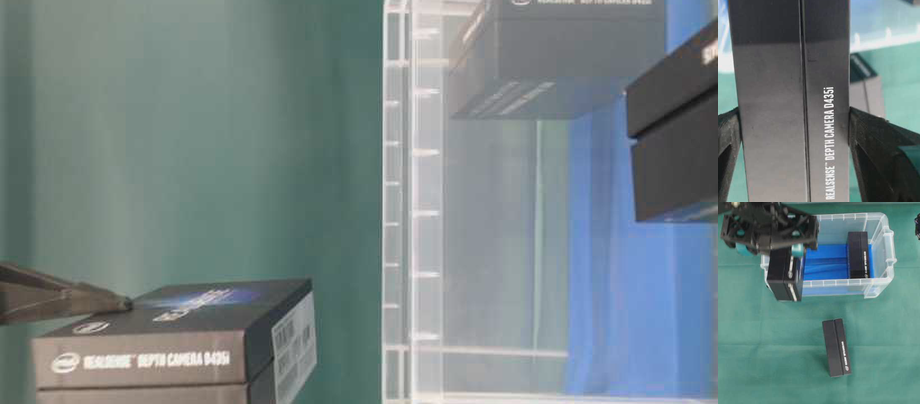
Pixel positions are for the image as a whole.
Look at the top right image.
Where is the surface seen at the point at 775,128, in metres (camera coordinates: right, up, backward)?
(-0.021, -0.013, -0.154)

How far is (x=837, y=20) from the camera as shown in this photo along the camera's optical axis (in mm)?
142

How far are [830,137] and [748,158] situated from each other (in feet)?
0.136

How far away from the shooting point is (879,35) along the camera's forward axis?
0.315 m

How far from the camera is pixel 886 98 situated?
527 millimetres

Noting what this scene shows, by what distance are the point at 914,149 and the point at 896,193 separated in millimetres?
15

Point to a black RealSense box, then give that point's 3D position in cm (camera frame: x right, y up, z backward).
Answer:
(785, 85), at (-1.5, 0.7, -14.9)

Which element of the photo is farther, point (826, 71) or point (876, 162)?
point (826, 71)

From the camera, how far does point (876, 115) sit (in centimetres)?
43.7

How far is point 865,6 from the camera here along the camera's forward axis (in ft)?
1.283

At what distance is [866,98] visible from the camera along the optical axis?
0.421m

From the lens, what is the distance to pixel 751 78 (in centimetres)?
14.5

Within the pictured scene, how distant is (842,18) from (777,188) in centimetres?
8.9

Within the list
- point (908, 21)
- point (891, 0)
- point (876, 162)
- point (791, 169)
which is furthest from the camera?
point (891, 0)

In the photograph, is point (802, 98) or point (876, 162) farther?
point (802, 98)

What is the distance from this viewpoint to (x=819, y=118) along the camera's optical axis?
15.5 cm

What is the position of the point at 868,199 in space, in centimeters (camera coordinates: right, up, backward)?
(2.0, -4.0, -13.2)

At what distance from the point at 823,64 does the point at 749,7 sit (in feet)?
0.134
